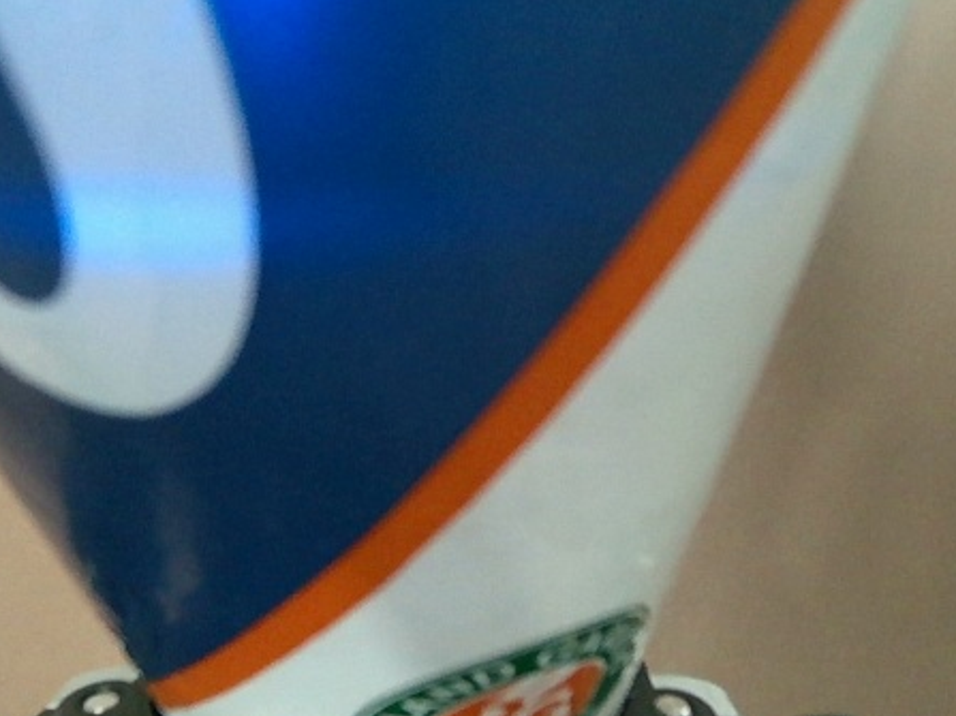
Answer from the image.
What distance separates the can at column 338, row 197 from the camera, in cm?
roughly 5.4 centimetres
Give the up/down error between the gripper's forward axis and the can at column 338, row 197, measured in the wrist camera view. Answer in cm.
8.1 centimetres up
